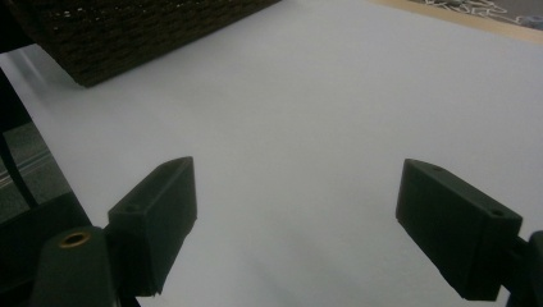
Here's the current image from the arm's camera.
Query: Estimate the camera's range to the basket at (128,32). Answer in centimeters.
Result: 34.3
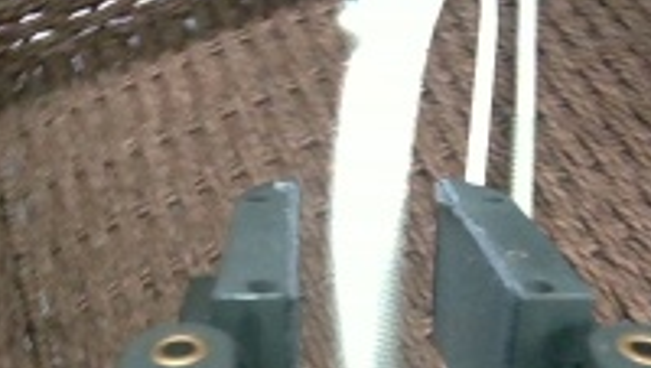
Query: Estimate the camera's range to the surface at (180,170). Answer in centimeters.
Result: 24.5
